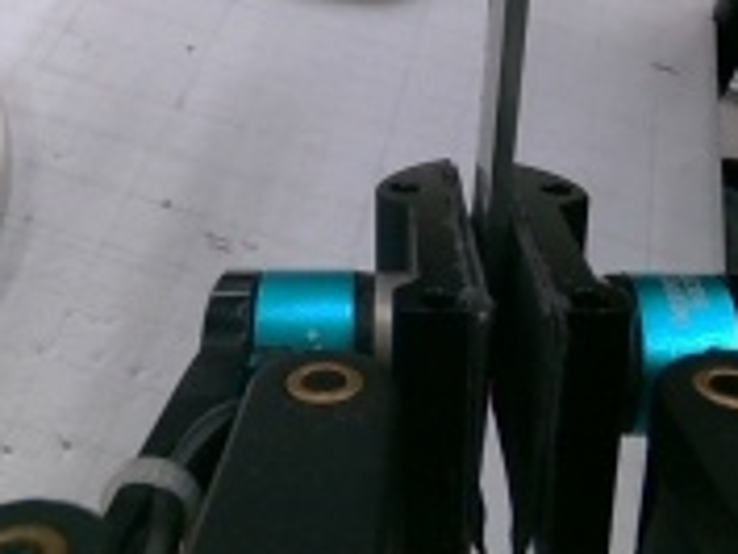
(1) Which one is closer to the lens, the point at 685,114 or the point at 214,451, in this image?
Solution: the point at 214,451
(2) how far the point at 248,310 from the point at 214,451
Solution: 1.7 centimetres
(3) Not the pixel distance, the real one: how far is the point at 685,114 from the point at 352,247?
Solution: 15.2 centimetres
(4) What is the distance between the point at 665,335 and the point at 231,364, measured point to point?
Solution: 4.0 centimetres
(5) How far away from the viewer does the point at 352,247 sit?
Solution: 28.4 centimetres
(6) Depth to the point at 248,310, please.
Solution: 8.7 centimetres
